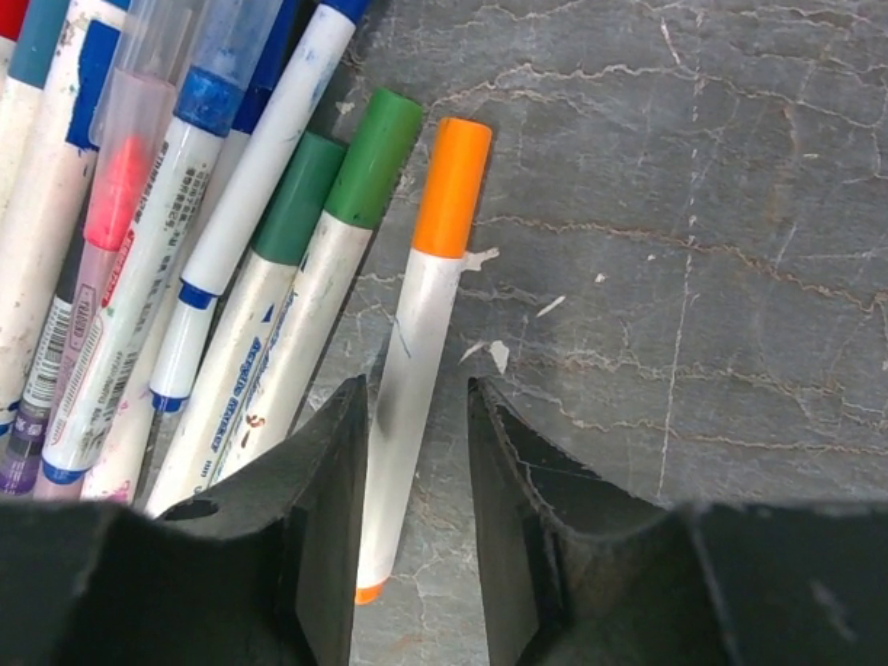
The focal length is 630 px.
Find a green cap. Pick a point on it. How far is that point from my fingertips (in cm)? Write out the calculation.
Where the fingertips would meet: pixel (417, 390), depth ≈ 15.0 cm
Green cap: pixel (387, 135), depth ≈ 13.8 cm
Forward = object depth - fingertip depth = 13.8 - 15.0 = -1.2 cm
Right of the fingertips ≈ -0.7 cm
Down from the fingertips ≈ -5.7 cm
Total distance = √(forward² + right² + down²) = √((-1.2)² + (-0.7)² + (-5.7)²) = 5.9 cm
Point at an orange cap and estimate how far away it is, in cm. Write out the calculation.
Pixel: (464, 135)
Opposite edges: (436, 254), (467, 121)
Size in pixels = √((467 - 436)² + (254 - 121)²) = 137 px
Physical size ≈ 3.0 cm
Depth = focal length × physical size / size in pixels = 630 × 3.0 / 137 = 13.8 cm
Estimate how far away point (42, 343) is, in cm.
15.7
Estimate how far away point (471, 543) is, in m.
0.167
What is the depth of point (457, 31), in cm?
14.2
